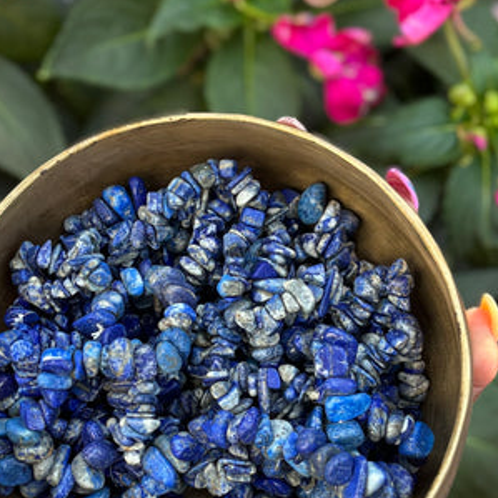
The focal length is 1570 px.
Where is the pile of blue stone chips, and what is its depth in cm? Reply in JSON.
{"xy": [207, 385], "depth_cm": 39.2}
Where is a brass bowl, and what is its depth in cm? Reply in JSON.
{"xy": [159, 164], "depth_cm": 40.7}
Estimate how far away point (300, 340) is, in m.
0.390
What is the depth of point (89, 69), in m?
0.515
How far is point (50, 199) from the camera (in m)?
0.399
